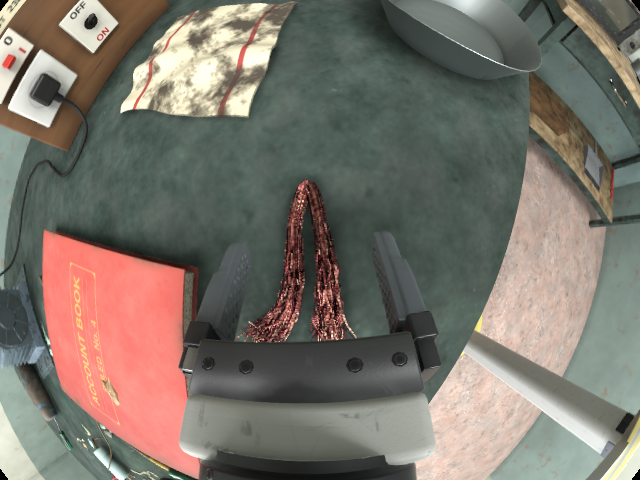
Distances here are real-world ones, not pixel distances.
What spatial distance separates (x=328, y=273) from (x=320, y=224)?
3.6 centimetres

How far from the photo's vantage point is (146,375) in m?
0.158

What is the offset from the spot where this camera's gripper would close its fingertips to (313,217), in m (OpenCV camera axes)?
(0.001, -0.021, 0.045)

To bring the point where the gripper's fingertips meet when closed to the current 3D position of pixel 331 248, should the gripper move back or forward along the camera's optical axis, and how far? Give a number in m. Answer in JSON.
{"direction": "forward", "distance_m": 0.041}

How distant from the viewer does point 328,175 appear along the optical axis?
18.3 cm

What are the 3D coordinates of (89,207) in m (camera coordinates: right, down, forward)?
(-0.286, -0.040, 0.193)

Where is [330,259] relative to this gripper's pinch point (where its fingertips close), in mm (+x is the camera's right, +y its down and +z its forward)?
(14, 10, 43)

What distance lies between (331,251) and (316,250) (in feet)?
0.036

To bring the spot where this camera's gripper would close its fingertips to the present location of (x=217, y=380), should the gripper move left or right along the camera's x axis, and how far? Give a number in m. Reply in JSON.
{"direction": "left", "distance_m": 0.024}

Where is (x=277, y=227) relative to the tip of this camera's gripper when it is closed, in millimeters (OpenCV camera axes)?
(-27, -14, 53)

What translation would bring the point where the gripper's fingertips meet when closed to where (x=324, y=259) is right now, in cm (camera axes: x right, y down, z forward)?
(0.9, 1.0, 4.2)

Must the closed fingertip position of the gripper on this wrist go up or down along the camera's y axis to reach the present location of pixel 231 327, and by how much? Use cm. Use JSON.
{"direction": "down", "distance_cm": 3.4}

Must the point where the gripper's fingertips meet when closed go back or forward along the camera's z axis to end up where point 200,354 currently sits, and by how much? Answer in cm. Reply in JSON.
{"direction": "back", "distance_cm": 6.7}

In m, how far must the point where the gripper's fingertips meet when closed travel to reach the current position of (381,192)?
0.086

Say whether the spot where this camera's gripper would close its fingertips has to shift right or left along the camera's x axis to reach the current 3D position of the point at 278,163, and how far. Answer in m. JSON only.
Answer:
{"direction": "left", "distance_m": 0.028}

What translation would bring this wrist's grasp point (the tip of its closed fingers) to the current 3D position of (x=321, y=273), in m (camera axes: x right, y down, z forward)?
(0.007, 0.020, 0.044)

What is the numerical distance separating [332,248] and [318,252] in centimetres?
1.2

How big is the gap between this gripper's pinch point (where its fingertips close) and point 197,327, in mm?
72

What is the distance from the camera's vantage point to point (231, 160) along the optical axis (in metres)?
0.187

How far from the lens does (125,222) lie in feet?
0.621
